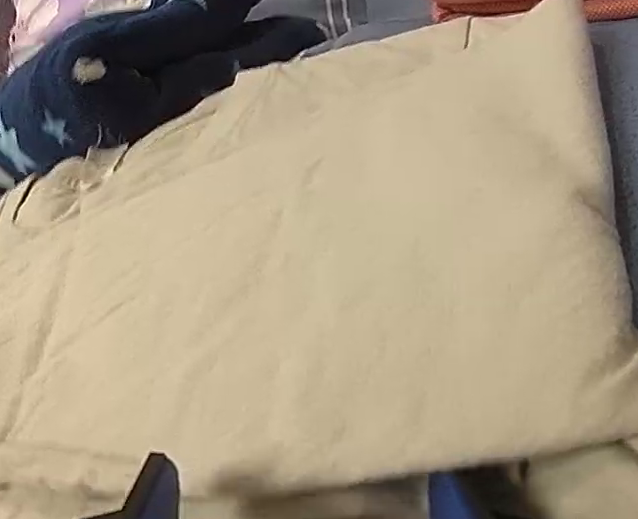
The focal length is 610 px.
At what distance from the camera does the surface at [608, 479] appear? around 9.3 cm
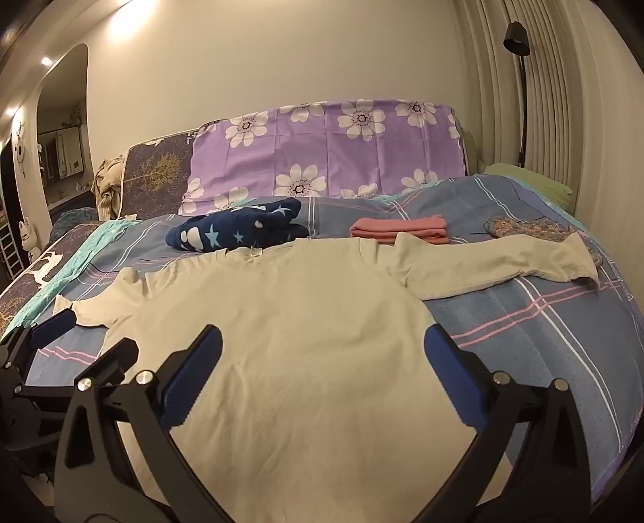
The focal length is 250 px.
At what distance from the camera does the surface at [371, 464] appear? around 13.2 cm
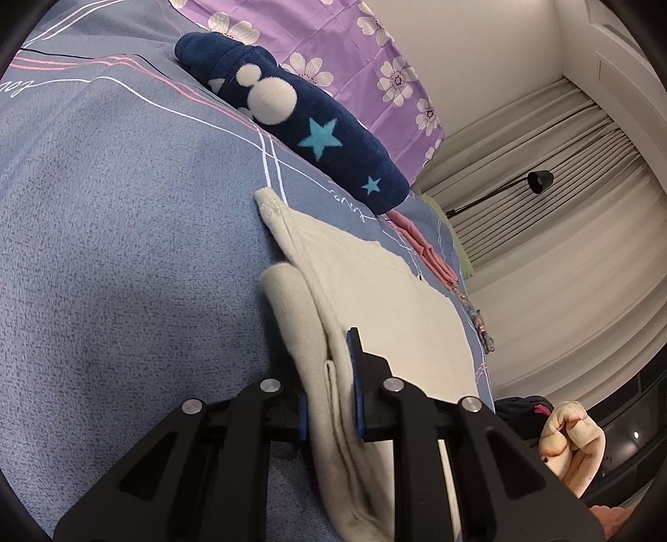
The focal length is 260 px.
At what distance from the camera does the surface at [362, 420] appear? around 6.8 cm
